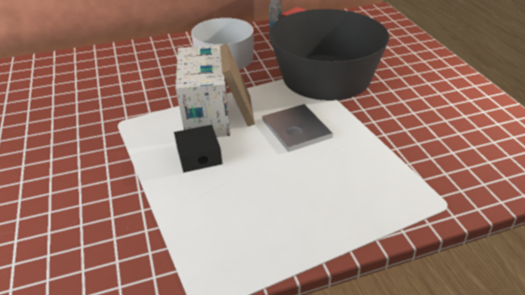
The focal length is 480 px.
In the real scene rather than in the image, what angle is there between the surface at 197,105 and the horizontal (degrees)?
90°.
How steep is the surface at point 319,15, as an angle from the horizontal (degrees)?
75°.
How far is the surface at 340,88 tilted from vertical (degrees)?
15°.
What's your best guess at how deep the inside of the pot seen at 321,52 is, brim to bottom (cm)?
9.4 centimetres.
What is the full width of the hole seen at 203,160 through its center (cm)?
1.7 centimetres.
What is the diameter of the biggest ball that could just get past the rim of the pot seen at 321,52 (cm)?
22.9 centimetres.
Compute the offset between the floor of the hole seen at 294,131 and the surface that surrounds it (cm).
0.5 centimetres.
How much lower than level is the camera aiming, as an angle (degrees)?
38°.
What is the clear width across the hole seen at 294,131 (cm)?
2.8 centimetres.
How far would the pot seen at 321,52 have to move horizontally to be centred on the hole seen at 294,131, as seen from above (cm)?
21.5 centimetres.
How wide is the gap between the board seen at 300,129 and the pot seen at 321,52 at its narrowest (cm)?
3.2 centimetres.
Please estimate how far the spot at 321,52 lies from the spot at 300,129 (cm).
28.9 centimetres.
